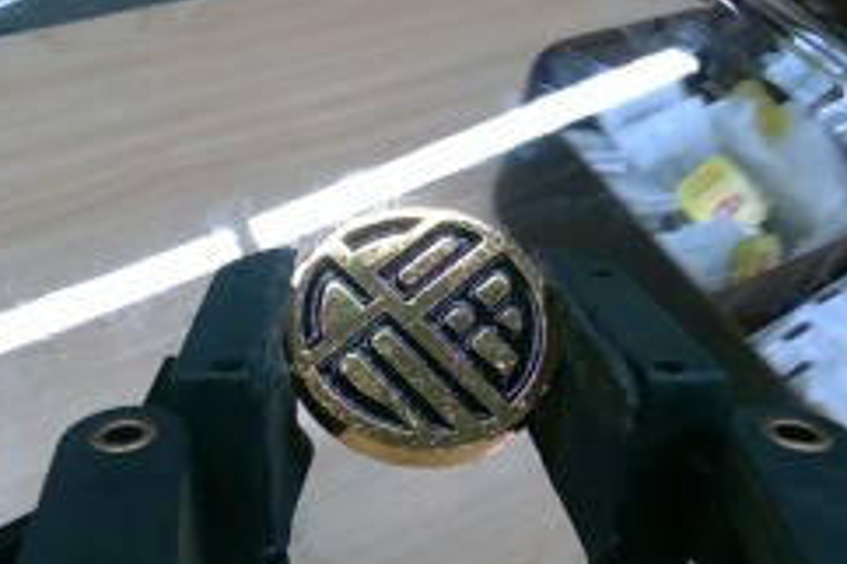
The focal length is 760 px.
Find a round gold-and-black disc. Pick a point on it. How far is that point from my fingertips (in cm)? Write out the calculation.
Where the fingertips would meet: at (429, 376), depth ~ 11.2 cm
Round gold-and-black disc: at (418, 341), depth ~ 9.8 cm
Forward = object depth - fingertip depth = 9.8 - 11.2 = -1.4 cm
Right of the fingertips ~ -0.3 cm
Down from the fingertips ~ -0.5 cm
Distance = sqrt(forward**2 + right**2 + down**2) = sqrt((-1.4)**2 + (-0.3)**2 + (-0.5)**2) = 1.5 cm
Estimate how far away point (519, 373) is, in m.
0.097
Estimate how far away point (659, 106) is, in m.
0.326
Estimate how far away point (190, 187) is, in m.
0.332
